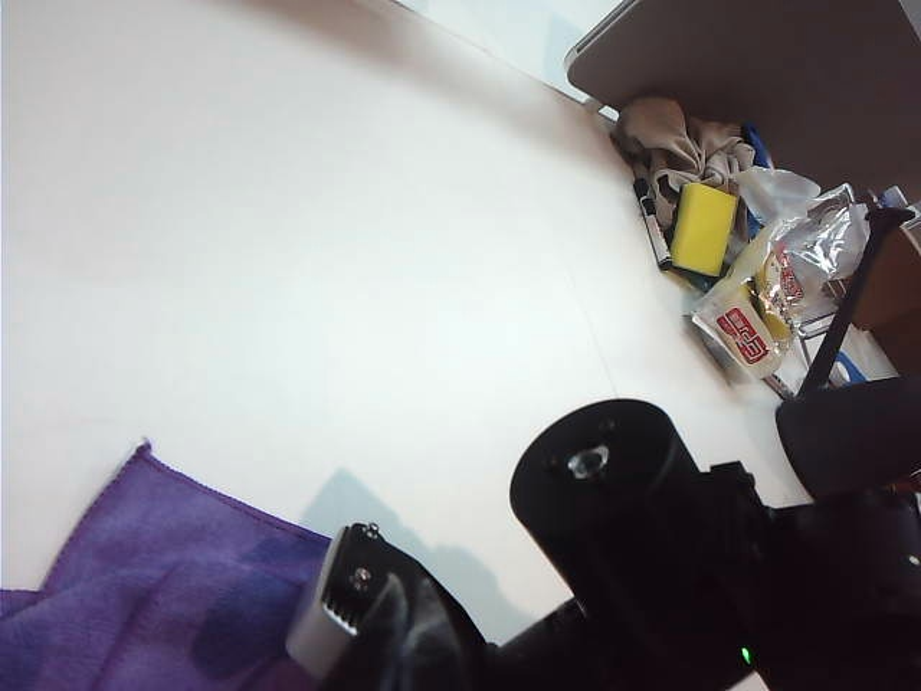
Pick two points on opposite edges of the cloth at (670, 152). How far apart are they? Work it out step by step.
Real size ≈ 13.9 cm
Opposite edges: (636, 172), (720, 124)
Size in the image = √((720 - 636)² + (172 - 124)²) = 97 px
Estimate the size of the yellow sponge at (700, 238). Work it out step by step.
Real size ≈ 10.5 cm
Opposite edges: (694, 270), (710, 187)
Size in the image = √((710 - 694)² + (270 - 187)²) = 85 px
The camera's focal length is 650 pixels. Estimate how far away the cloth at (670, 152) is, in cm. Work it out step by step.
Depth = focal length · real size / size in the image = 650 · 13.9 / 97 = 93.1 cm
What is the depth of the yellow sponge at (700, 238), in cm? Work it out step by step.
Depth = focal length · real size / size in the image = 650 · 10.5 / 85 = 80.3 cm
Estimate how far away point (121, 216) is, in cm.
34.5
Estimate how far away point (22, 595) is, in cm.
24.5
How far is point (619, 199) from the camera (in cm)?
82.8
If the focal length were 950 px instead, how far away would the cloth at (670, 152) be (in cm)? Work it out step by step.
Depth = focal length · real size / size in the image = 950 · 13.9 / 97 = 136.1 cm
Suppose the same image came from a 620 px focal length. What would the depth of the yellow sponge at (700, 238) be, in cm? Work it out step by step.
Depth = focal length · real size / size in the image = 620 · 10.5 / 85 = 76.6 cm
